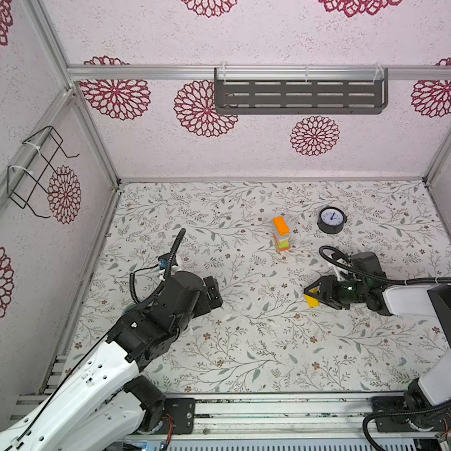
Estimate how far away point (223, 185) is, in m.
1.23
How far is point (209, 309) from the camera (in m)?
0.69
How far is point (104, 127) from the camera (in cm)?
109.8
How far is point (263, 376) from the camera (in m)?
0.81
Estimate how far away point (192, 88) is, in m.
1.01
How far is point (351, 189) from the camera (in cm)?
121.6
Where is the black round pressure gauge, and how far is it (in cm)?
(332, 219), 109.3 cm
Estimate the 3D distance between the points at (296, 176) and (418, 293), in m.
0.75
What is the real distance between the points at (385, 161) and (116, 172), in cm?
101.0
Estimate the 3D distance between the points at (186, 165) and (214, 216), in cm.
24.4
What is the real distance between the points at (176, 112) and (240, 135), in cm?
22.1
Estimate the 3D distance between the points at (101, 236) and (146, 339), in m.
0.70
